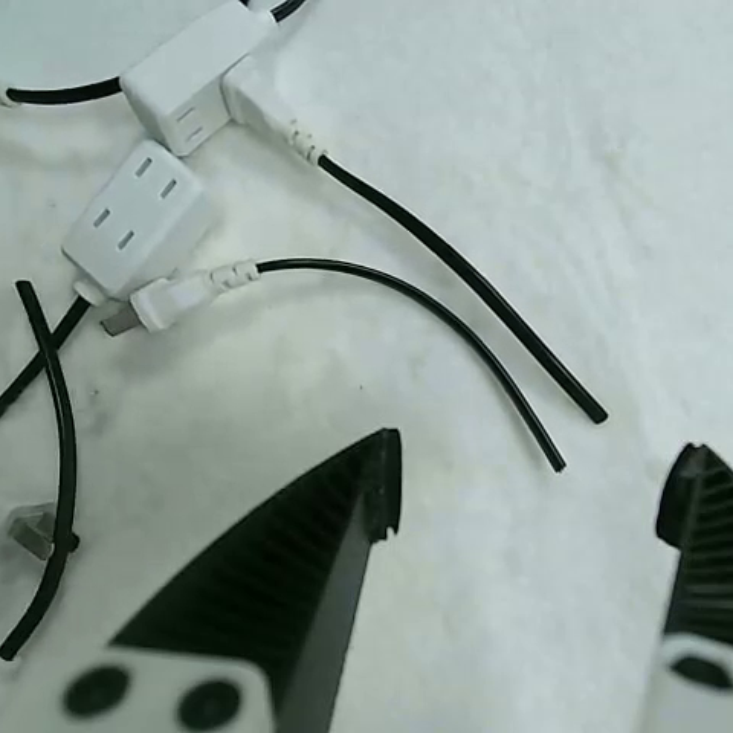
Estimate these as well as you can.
Along its longest axis, how long is the socket block?
(a) 4 inches
(b) 2 inches
(c) 6 inches
(d) 3 inches
Answer:
b
